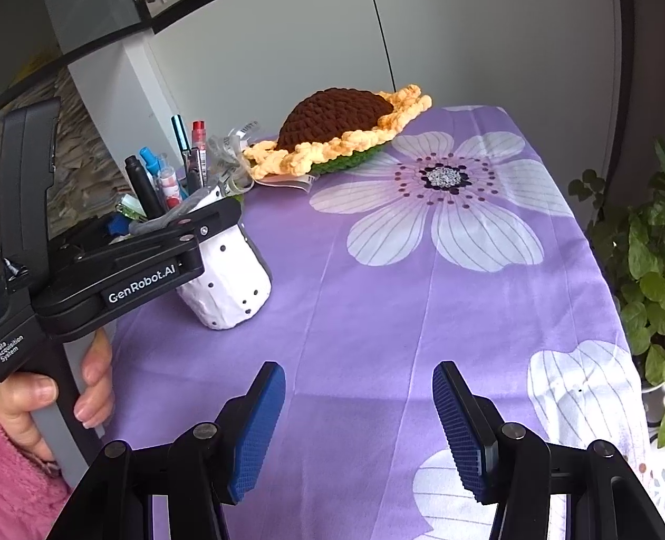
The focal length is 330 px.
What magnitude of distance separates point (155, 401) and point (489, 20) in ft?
2.49

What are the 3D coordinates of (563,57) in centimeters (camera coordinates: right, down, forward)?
(46.2, -45.4, 43.7)

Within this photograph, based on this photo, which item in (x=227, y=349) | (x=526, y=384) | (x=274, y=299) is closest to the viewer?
(x=526, y=384)

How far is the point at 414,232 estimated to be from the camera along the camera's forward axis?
25.0 cm

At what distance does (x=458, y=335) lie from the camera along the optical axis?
0.18m

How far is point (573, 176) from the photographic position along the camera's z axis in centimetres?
63.4

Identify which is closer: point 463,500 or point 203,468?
point 203,468

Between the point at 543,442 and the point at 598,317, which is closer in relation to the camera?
the point at 543,442

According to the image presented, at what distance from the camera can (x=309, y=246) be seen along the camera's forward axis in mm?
277

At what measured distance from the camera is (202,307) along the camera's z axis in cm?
21.5

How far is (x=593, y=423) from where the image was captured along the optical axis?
0.11 meters

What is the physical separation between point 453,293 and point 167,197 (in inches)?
7.33

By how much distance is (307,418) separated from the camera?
0.17 meters

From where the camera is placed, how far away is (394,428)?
0.501 ft

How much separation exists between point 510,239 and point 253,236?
231 mm

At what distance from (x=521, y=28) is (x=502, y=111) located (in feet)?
0.94

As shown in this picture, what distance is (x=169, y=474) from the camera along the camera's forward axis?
0.188 ft

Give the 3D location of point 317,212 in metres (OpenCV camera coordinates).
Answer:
(-0.015, -0.055, 0.309)

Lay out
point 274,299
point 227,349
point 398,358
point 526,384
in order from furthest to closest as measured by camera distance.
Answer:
point 274,299, point 227,349, point 398,358, point 526,384

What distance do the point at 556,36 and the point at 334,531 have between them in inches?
31.66

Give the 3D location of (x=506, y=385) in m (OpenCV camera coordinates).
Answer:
(0.091, 0.061, 0.147)

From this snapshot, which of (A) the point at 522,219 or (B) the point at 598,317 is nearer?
(B) the point at 598,317

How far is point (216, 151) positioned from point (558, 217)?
1.228ft
